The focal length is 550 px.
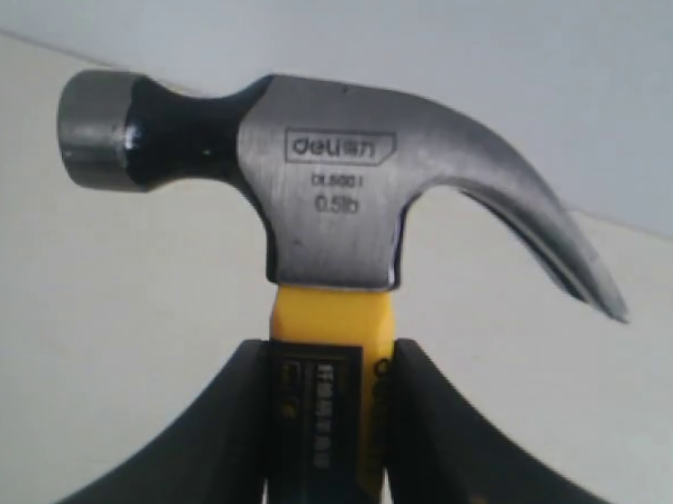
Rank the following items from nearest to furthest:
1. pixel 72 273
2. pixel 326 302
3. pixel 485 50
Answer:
pixel 326 302 < pixel 485 50 < pixel 72 273

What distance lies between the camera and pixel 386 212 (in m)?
0.10

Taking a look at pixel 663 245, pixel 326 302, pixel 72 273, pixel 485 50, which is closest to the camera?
pixel 326 302

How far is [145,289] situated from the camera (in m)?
0.30

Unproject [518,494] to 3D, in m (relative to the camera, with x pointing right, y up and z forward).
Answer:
(0.021, -0.028, 0.067)

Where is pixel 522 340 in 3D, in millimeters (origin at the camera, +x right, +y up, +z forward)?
(106, -50, 323)

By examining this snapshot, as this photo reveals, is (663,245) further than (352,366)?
Yes

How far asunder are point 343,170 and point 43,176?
0.28 m

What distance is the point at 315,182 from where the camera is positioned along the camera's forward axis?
0.305 feet

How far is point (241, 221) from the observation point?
0.32 metres

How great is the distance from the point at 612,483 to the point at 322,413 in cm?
27.3

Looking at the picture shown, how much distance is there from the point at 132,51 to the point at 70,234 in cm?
11.1

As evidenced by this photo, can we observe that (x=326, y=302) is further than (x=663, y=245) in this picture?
No

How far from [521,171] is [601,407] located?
10.44 inches

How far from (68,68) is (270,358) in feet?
1.00

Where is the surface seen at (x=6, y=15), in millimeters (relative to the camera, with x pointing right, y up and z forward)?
(-191, 137, 314)

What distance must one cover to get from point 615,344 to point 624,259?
5.4 centimetres

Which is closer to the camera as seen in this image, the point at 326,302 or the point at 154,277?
the point at 326,302

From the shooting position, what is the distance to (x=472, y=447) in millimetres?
79

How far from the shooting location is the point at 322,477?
0.326 feet

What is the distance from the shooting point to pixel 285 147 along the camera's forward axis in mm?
91

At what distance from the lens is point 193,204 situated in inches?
12.58

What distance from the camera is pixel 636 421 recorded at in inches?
12.50
